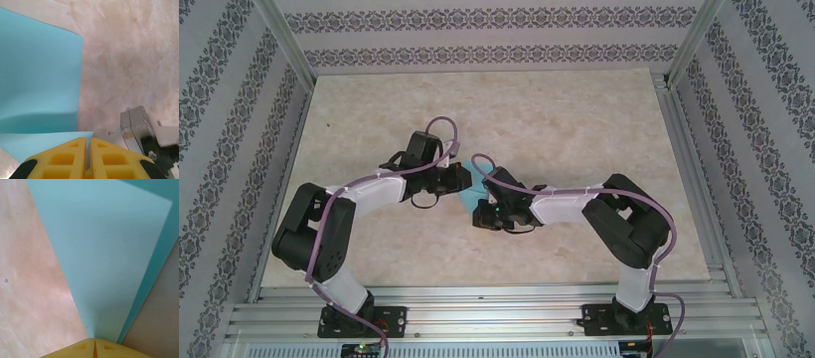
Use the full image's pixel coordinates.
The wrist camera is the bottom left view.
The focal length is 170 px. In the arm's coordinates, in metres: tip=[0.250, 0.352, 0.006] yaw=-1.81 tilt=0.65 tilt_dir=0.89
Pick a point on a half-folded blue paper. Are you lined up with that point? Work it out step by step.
Half-folded blue paper: at (104, 263)
Going straight down, the gripper lands at: (97, 345)
Error right in the picture ≈ 0.006 m
Error up in the picture ≈ 0.046 m
Picture right, in the arm's axes = (cos(yaw), sin(yaw)) = (cos(-1.81), sin(-1.81)) = (-0.237, -0.972)
Picture up, in the arm's axes = (-sin(yaw), cos(yaw)) = (0.972, -0.237)
Move = error right × picture right + error up × picture up = 0.006 × (-0.237, -0.972) + 0.046 × (0.972, -0.237) = (0.043, -0.017) m
New position = tip + move = (0.250, 0.352) + (0.043, -0.017) = (0.293, 0.335) m
Distance to move = √(0.043² + (-0.017)²) = 0.046 m
Lined up (within 0.02 m)? 0.046 ≥ 0.02, so no
